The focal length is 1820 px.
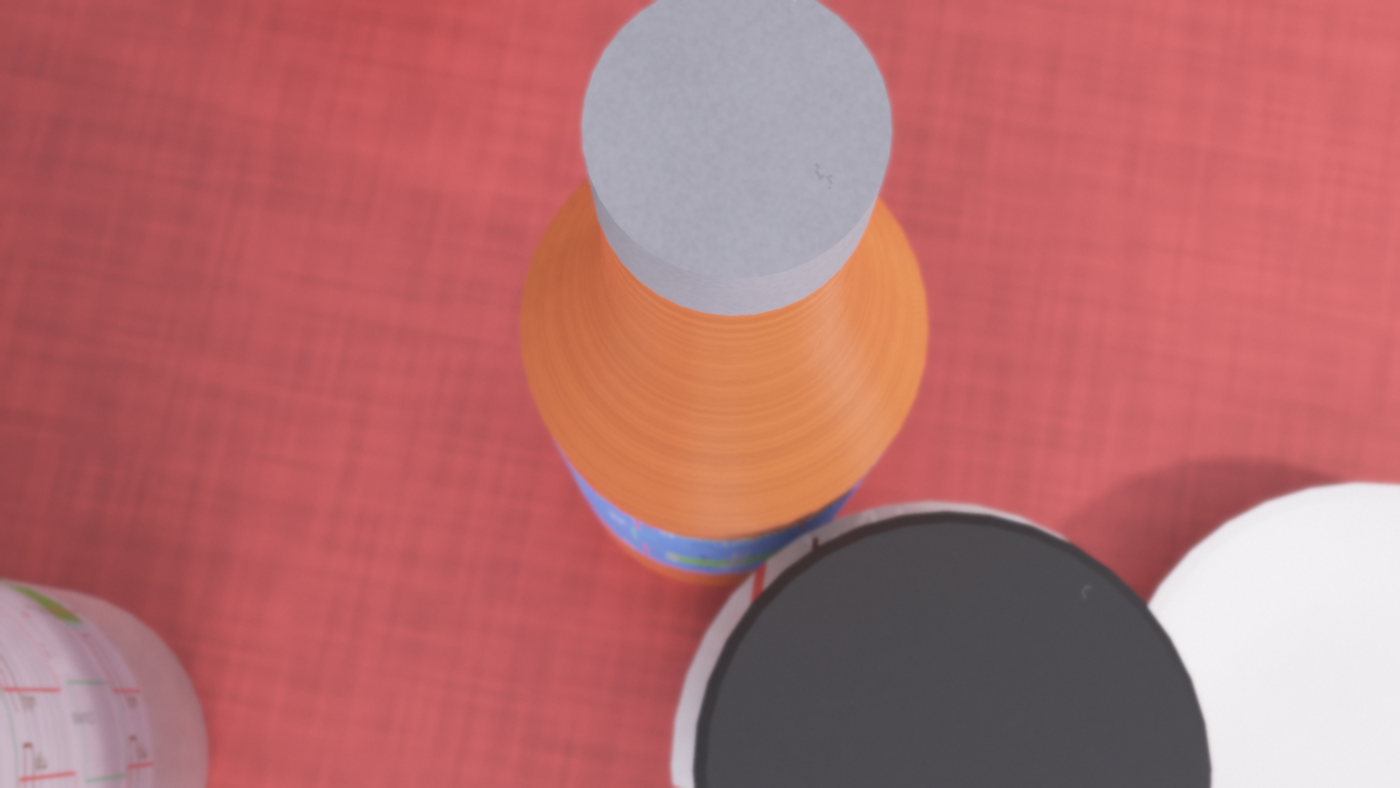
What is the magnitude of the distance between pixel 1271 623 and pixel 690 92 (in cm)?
26.2

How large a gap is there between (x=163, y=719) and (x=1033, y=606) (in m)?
0.189

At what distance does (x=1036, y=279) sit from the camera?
41.0 cm

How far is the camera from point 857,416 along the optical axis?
0.817 feet

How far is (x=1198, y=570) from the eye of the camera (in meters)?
0.377

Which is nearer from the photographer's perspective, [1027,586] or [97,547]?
[1027,586]

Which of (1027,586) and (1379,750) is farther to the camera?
(1379,750)

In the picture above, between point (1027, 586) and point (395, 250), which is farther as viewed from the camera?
point (395, 250)

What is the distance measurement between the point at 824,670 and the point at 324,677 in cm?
16.7

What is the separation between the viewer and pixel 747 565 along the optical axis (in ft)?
1.131

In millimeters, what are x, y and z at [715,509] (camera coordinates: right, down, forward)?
(2, 16, 258)

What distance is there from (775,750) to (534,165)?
0.191 meters

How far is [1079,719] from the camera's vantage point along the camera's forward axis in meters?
0.261

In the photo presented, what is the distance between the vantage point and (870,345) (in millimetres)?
241

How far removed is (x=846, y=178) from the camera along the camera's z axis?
6.89 inches

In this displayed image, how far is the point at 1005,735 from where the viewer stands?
261 mm

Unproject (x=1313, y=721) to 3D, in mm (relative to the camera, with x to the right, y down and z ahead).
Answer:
(131, 70, 390)

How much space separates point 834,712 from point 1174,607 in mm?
142

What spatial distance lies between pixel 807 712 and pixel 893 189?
180 millimetres

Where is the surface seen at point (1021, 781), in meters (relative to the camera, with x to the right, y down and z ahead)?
(0.046, 0.055, 0.260)

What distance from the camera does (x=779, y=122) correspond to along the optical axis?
0.577 ft
